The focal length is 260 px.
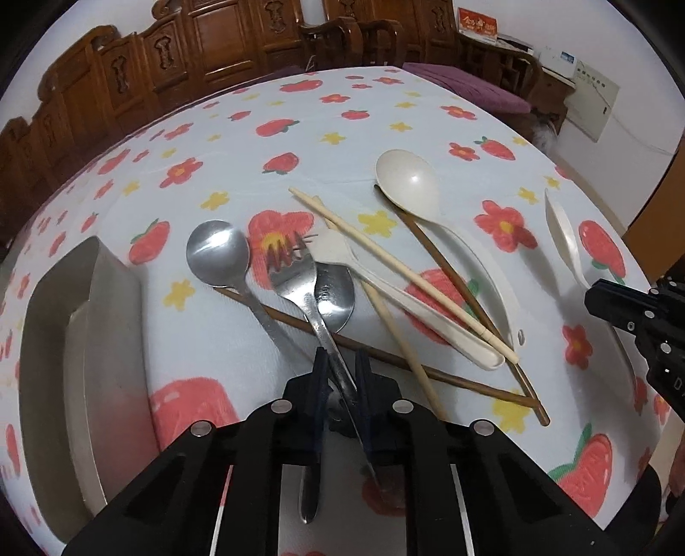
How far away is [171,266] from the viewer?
0.170m

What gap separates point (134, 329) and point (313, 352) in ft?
0.403

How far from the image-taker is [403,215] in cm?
18.1

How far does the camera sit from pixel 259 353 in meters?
0.136

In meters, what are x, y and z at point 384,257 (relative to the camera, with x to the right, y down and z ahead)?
(0.027, -0.021, 0.162)

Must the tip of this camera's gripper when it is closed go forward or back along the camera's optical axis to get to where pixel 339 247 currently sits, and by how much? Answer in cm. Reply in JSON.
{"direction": "forward", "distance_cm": 1.9}

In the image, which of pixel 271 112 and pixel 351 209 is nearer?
pixel 351 209

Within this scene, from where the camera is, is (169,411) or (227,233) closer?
(169,411)

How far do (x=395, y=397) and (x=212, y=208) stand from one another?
0.664 ft

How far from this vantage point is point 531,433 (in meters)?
0.104

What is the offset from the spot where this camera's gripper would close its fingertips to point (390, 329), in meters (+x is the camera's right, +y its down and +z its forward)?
(0.026, -0.013, 0.010)

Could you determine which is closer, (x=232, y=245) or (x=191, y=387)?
(x=191, y=387)

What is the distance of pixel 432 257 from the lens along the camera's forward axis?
0.537 ft

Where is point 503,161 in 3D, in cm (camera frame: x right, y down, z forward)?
(17.9, -14.4, 22.7)

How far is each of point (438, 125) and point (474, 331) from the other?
0.874 ft

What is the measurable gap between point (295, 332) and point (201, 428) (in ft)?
0.268

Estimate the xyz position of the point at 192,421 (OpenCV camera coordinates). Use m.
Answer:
(-0.083, 0.073, 0.116)

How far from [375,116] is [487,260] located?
0.246 meters

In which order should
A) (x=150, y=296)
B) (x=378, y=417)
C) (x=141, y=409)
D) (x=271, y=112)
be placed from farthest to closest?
(x=271, y=112) > (x=150, y=296) > (x=141, y=409) > (x=378, y=417)

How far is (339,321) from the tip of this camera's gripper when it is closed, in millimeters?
20

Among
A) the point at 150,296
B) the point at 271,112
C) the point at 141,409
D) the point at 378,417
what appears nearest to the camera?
the point at 378,417

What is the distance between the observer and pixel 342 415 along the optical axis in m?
0.115

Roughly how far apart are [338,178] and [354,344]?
0.467 ft

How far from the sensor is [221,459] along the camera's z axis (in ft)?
0.203

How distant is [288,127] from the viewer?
0.265 m

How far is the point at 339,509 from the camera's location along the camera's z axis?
0.095 m

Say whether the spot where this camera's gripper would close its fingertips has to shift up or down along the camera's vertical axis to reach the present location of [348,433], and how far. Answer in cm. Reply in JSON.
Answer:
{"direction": "down", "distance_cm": 3.4}
